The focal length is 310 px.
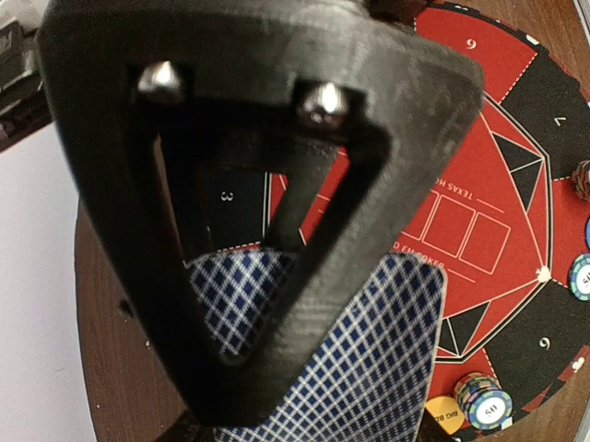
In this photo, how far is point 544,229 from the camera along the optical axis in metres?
0.23

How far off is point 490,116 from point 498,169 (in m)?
0.05

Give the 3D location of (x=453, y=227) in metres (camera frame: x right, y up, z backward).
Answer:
(0.131, 0.002, -0.251)

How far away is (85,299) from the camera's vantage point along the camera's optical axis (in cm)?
39.0

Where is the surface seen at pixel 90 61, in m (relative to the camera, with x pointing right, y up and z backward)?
(-0.030, 0.024, -0.032)

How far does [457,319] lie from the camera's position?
24.6 cm

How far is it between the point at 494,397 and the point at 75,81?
0.30 metres

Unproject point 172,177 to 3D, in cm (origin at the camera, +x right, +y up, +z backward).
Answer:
(-4.5, 1.8, -10.0)

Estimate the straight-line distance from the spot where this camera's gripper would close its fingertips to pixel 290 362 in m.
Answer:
0.04

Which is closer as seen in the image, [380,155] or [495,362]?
[380,155]

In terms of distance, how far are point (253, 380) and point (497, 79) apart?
323 mm

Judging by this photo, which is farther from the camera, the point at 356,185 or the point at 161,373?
the point at 161,373

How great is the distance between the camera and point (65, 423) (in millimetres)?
356

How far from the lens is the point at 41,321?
345 mm

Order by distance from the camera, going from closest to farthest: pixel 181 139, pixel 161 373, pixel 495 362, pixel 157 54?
pixel 157 54 → pixel 181 139 → pixel 495 362 → pixel 161 373

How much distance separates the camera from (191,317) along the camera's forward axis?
0.05m

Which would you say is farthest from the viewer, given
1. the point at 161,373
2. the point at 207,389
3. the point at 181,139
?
the point at 161,373

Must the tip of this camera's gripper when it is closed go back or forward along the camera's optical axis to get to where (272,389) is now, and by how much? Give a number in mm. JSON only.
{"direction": "back", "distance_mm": 36}

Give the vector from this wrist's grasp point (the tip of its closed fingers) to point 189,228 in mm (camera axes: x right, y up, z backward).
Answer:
(-40, 53, -9)

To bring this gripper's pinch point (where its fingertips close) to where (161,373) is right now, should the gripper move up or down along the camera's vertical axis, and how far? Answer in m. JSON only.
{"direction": "down", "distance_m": 0.132}

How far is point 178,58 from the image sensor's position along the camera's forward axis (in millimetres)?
35

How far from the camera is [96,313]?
381mm

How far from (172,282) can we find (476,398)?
10.35 inches

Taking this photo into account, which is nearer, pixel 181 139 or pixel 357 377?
pixel 357 377

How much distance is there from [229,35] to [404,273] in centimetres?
5.6

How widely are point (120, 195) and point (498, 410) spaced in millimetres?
293

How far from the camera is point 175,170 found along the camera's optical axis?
100mm
